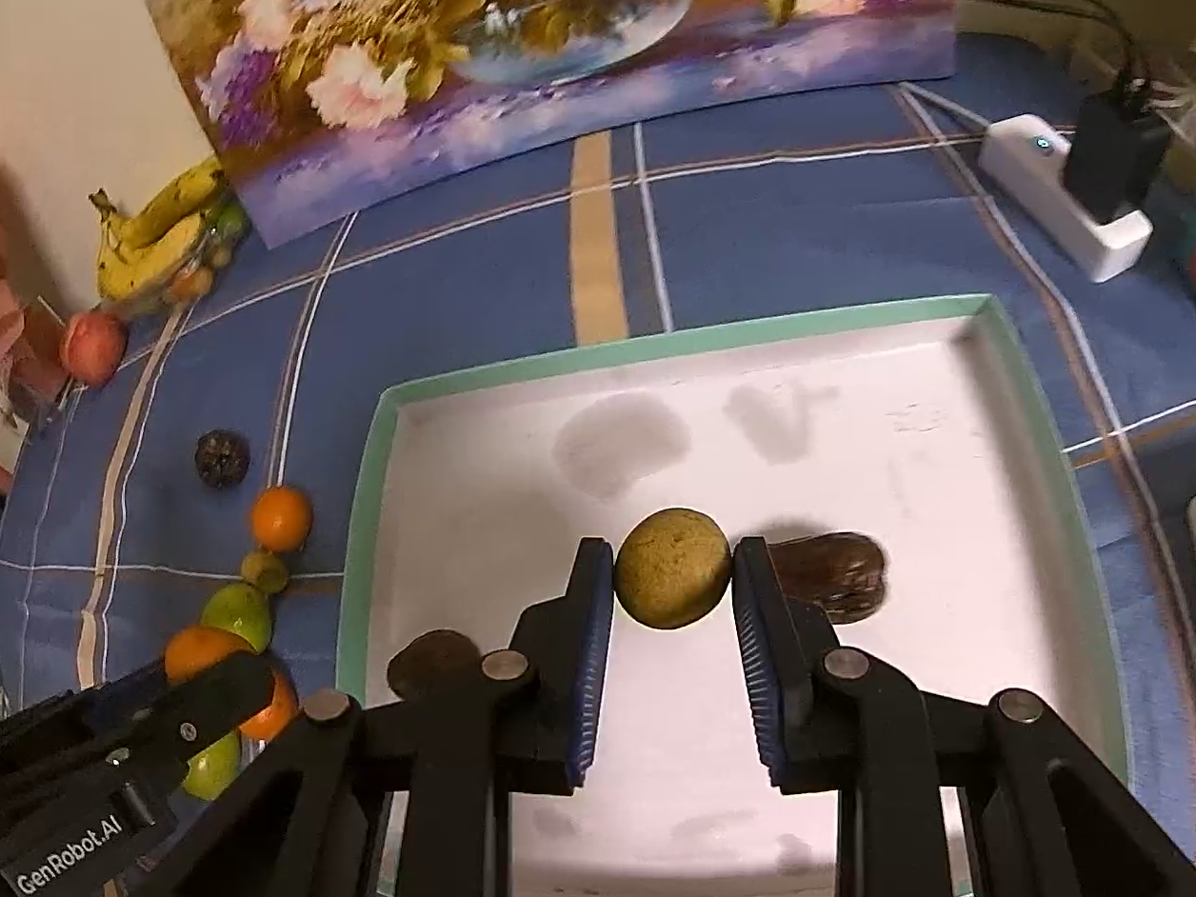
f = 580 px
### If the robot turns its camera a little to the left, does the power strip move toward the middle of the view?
no

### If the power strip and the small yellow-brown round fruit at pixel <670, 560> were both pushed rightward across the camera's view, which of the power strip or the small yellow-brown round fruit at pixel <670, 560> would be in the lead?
the power strip

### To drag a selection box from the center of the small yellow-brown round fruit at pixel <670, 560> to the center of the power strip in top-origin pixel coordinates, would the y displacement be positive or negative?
negative

